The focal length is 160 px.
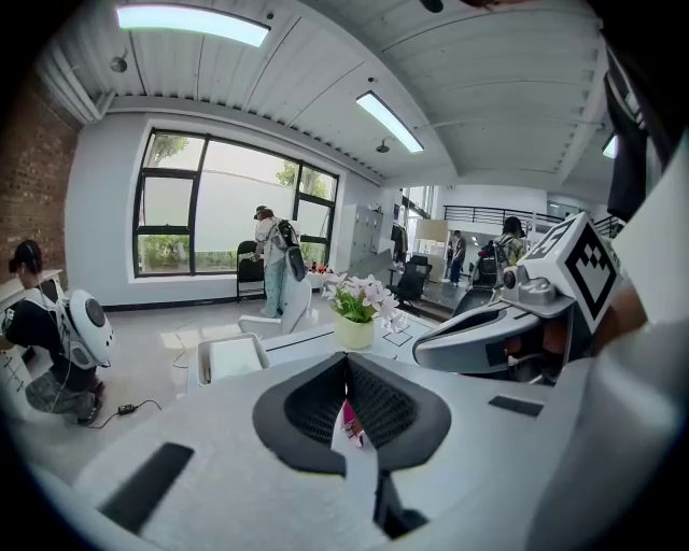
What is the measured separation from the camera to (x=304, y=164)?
278.5 centimetres

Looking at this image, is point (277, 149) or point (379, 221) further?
point (379, 221)

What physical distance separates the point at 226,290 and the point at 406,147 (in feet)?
12.438

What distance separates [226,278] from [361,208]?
2691mm

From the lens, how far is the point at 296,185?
2.809m

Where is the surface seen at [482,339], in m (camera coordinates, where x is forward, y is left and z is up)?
(0.087, -0.095, -0.047)

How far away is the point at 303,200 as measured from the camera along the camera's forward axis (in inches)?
119.56

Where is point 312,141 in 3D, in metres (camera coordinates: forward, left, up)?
(2.405, 0.552, 2.289)

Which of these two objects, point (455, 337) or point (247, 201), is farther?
point (247, 201)

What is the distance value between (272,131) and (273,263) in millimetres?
2062

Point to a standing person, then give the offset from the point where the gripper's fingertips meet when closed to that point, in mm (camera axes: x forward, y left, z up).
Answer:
(271, 258), offset (1840, 917, 207)

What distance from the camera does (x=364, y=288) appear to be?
0.421 meters

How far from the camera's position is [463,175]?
2487 mm

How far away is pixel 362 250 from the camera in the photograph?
336.9 centimetres

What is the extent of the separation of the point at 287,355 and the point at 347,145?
11.047ft

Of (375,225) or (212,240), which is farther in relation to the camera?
(375,225)

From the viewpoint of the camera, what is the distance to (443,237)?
4193mm

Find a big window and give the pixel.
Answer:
(233, 203)

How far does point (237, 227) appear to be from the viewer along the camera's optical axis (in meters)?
2.331
